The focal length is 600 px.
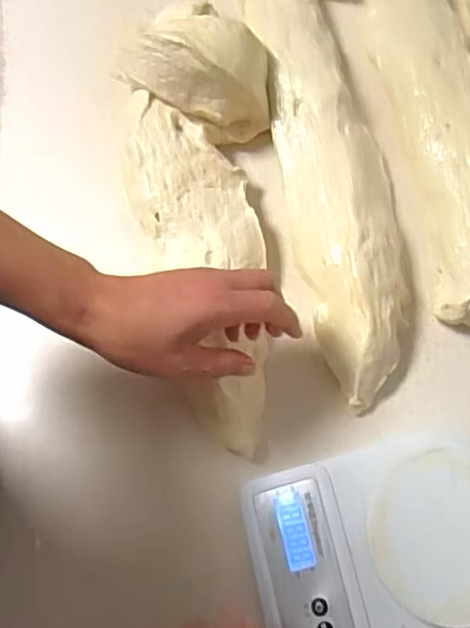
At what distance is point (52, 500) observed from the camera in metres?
0.51

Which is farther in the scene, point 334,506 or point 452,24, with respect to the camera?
point 452,24

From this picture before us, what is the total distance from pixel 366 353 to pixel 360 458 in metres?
0.08

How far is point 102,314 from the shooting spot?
1.222ft

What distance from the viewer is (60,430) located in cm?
52.5

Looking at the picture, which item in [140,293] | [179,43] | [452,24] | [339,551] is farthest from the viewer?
[452,24]

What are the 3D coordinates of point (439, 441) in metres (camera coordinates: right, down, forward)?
(0.155, 0.096, 0.447)

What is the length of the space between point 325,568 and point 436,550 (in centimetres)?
8.0

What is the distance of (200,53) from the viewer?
487 mm

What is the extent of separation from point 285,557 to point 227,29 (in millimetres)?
430

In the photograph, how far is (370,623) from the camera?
425 mm

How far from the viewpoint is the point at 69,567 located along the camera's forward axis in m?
0.47

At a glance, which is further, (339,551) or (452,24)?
(452,24)

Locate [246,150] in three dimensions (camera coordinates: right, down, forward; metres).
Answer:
(0.012, -0.160, 0.577)

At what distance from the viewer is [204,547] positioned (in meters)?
0.45

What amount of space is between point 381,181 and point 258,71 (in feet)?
0.50

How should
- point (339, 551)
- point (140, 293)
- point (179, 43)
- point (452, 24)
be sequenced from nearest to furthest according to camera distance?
point (140, 293) < point (339, 551) < point (179, 43) < point (452, 24)

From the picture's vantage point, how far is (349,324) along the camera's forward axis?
475 millimetres

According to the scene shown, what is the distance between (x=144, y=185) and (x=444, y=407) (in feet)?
1.03

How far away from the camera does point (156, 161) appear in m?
0.52

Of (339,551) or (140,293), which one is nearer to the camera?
(140,293)

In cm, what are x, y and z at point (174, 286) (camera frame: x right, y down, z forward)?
(-3.7, -1.8, 38.7)

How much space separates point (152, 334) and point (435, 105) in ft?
1.12
